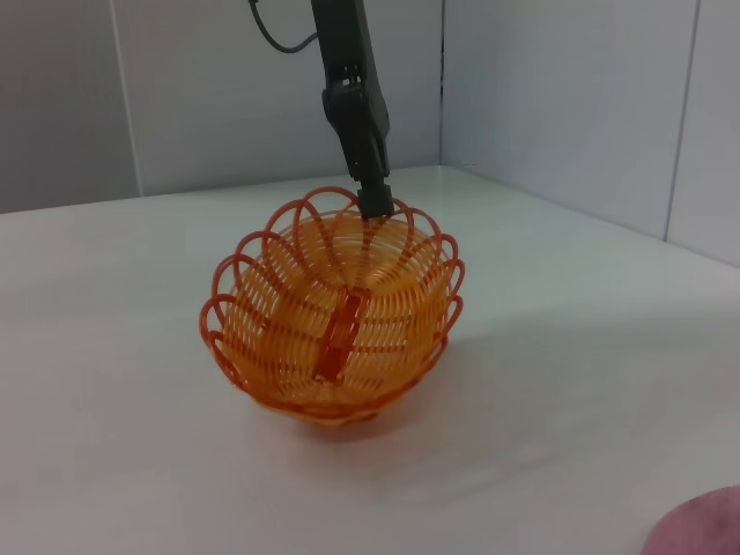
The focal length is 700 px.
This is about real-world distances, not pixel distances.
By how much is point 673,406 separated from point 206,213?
0.519m

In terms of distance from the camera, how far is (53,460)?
33.4cm

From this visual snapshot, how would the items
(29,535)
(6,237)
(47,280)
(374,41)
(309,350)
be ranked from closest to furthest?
1. (29,535)
2. (309,350)
3. (47,280)
4. (6,237)
5. (374,41)

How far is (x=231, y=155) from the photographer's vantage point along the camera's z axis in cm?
84.6

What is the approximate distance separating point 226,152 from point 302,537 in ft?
2.078

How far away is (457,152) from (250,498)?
2.236 feet

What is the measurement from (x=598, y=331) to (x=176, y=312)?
0.287 meters

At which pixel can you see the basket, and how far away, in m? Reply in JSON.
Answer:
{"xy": [279, 335], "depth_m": 0.375}

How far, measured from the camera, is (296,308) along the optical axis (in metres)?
0.390

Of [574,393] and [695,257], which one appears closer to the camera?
[574,393]

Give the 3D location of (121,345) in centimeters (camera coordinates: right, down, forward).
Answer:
(-16.2, 4.2, 44.7)

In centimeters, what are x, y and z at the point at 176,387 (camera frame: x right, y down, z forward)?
(-11.3, 6.1, 39.5)

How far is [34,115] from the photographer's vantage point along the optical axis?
0.782 meters

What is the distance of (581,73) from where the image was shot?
68.3 centimetres

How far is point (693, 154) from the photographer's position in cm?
57.9

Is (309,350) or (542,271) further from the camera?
(542,271)

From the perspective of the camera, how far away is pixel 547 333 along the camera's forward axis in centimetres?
45.5

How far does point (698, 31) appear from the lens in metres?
0.555
